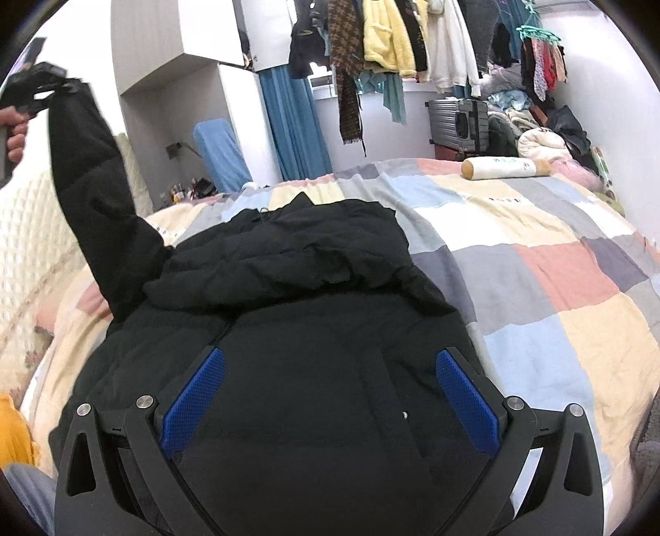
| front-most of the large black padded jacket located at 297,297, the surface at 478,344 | The surface at 478,344. |
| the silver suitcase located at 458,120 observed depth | 1.360 m. |
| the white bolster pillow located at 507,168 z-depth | 0.622 m. |
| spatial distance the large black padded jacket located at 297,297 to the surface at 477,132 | 1.831 m. |
